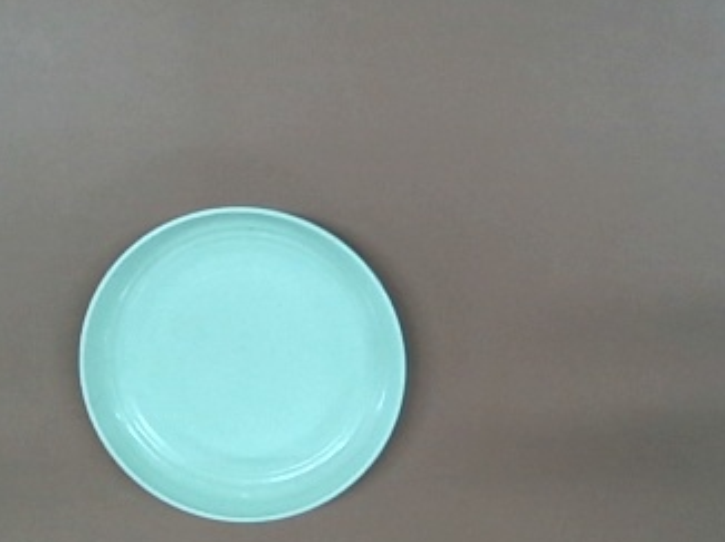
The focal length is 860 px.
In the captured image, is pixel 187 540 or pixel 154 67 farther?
pixel 187 540

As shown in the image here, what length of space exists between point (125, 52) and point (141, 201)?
3.49 inches

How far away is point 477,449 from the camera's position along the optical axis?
0.55 meters

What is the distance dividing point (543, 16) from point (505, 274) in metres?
0.15

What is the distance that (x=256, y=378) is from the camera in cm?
54.0

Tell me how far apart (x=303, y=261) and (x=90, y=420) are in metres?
0.18

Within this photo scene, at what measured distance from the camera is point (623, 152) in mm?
522

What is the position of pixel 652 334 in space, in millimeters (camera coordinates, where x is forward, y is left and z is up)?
(538, -181, -40)

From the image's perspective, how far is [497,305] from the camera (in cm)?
53.6

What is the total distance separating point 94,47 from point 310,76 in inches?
5.12

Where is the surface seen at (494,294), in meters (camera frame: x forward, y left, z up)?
(0.535, -0.082, -0.015)

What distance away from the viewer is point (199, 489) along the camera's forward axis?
21.45 inches

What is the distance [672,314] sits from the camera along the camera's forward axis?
1.760 feet

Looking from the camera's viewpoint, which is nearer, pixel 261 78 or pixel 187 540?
pixel 261 78

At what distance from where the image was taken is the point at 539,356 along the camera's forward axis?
1.776 feet

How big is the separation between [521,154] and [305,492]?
0.25m

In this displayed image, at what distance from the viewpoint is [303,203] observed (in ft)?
1.73

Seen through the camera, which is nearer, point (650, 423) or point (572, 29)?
point (572, 29)

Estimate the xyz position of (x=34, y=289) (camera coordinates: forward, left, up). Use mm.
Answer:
(538, 207, -12)

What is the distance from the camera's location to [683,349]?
54.0 cm

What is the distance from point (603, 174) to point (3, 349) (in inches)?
15.42
